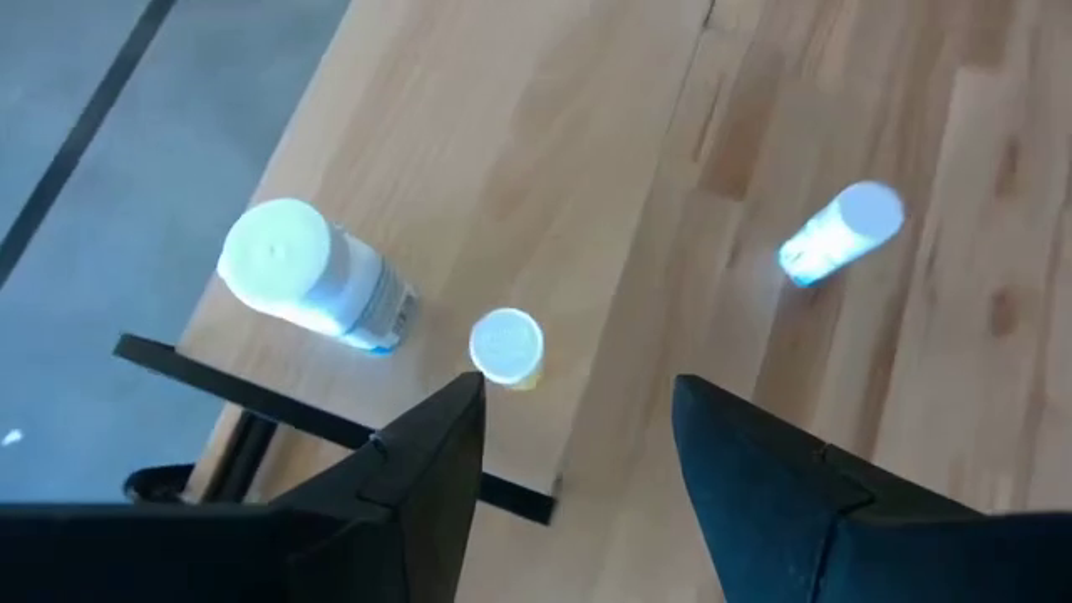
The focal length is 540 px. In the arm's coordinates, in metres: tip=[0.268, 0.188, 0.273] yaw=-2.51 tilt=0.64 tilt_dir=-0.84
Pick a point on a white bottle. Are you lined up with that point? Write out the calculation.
White bottle: at (304, 273)
Spot straight below the gripper: (588, 447)
Offset right in the image ~ -0.093 m
Offset up in the image ~ 0.049 m
Image right, in the arm's axes = (cos(yaw), sin(yaw)) = (cos(-2.51), sin(-2.51)) = (-0.807, -0.590)
Image up, in the arm's axes = (-sin(yaw), cos(yaw)) = (0.590, -0.807)
Move = offset right * image right + offset up * image up = -0.093 * (-0.807, -0.590) + 0.049 * (0.590, -0.807) = (0.104, 0.015) m
New position = tip + move = (0.268, 0.188) + (0.104, 0.015) = (0.372, 0.203) m
Length of the move = sqrt(0.104**2 + 0.015**2) = 0.105 m
Lined up (within 0.02 m)? 0.105 >= 0.02, so no
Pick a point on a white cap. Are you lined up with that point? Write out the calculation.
White cap: at (508, 335)
Spot straight below the gripper: (588, 447)
Offset right in the image ~ -0.027 m
Offset up in the image ~ 0.032 m
Image right, in the arm's axes = (cos(yaw), sin(yaw)) = (cos(-2.51), sin(-2.51)) = (-0.807, -0.590)
Image up, in the arm's axes = (-sin(yaw), cos(yaw)) = (0.590, -0.807)
Move = offset right * image right + offset up * image up = -0.027 * (-0.807, -0.590) + 0.032 * (0.590, -0.807) = (0.041, -0.010) m
New position = tip + move = (0.268, 0.188) + (0.041, -0.010) = (0.309, 0.178) m
Length of the move = sqrt(0.041**2 + (-0.010)**2) = 0.042 m
Lined up (within 0.02 m)? 0.042 >= 0.02, so no
